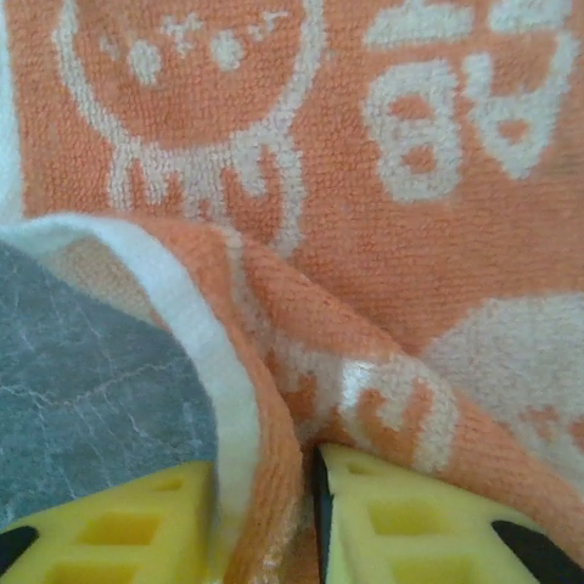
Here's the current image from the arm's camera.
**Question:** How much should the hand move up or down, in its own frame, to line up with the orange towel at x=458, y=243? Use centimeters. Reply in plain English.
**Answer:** For the arm to point straight at the orange towel at x=458, y=243, its up/down shift in the end effector's frame is 4.2cm up.

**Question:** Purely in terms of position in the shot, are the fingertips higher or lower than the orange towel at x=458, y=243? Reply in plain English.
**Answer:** The fingertips are lower in the shot.

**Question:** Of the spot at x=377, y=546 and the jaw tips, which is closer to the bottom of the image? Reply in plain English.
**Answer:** The spot at x=377, y=546 is nearer the bottom of the image than the jaw tips.

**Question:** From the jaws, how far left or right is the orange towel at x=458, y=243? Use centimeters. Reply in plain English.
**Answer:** The off-center distance of the orange towel at x=458, y=243 from the gripper centerline is 3.5cm right.

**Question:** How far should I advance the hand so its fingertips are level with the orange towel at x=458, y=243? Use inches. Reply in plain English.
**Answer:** In the gripper's forward direction, the gap from the tips to the orange towel at x=458, y=243 measures 0.5in.

